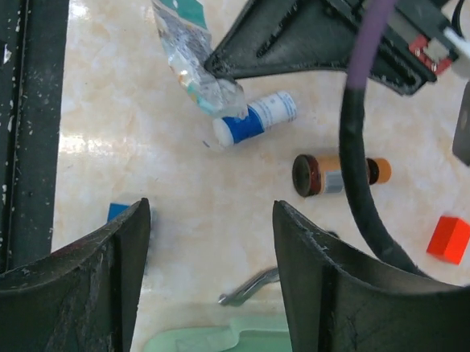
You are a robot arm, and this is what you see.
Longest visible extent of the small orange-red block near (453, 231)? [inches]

2.1 inches

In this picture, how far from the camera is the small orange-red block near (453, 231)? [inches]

15.6 inches

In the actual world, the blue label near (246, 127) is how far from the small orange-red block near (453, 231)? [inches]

10.8 inches

